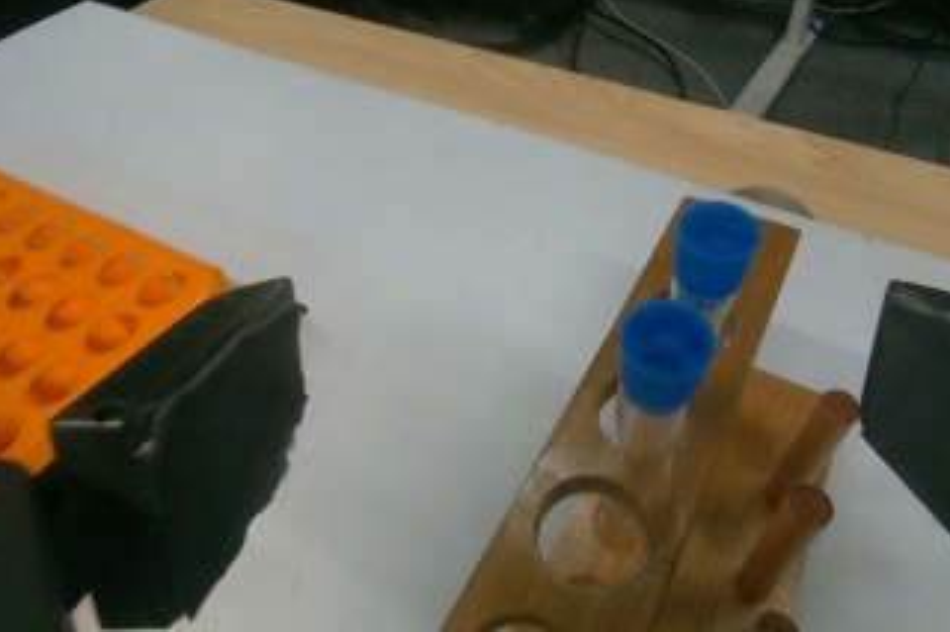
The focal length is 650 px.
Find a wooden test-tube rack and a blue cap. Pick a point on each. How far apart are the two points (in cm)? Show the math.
Wooden test-tube rack: at (645, 580), depth ~ 12.3 cm
Blue cap: at (666, 330), depth ~ 11.5 cm
Gap in the image plane ~ 4.8 cm
Depth gap = 12.3 - 11.5 = 0.8 cm
Distance = sqrt(gap in the image plane**2 + depth gap**2) = sqrt(4.8**2 + 0.8**2) = 4.9 cm
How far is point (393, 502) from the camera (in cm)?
22.4
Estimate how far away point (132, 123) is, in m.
0.40
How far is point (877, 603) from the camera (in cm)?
19.3
